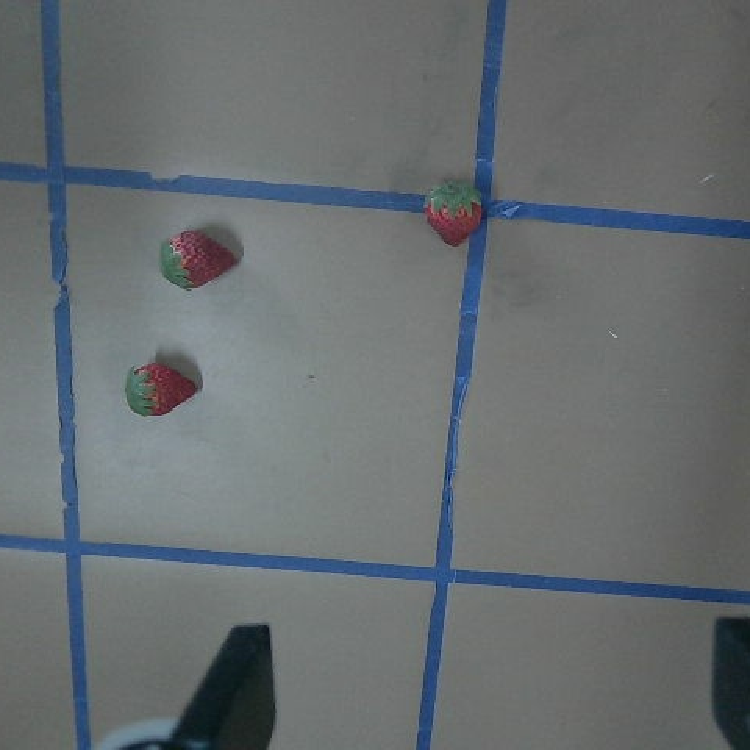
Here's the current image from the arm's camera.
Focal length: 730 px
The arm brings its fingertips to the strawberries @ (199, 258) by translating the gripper fourteen centimetres left, ten centimetres up and twenty-five centimetres forward.
